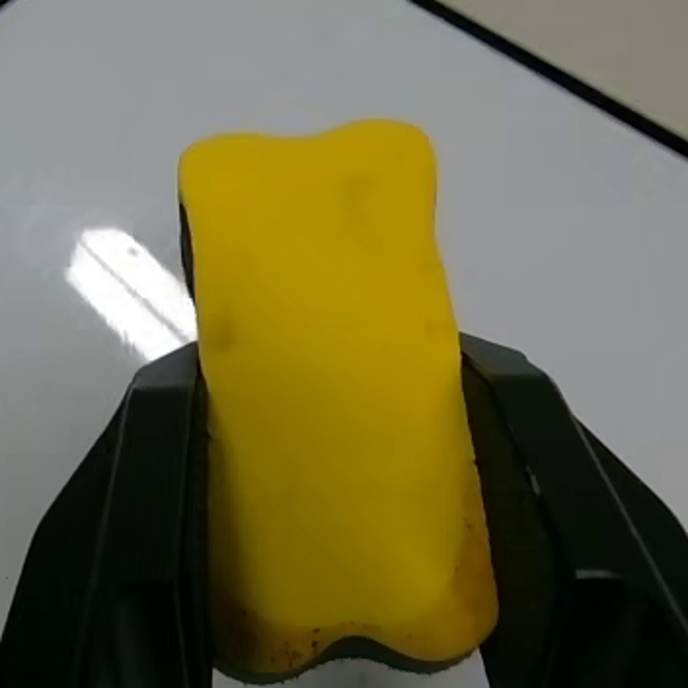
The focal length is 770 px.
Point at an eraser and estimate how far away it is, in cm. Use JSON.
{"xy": [334, 416], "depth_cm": 8.1}
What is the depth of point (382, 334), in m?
0.086
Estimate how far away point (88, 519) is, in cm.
6.6
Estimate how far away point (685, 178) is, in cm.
16.1
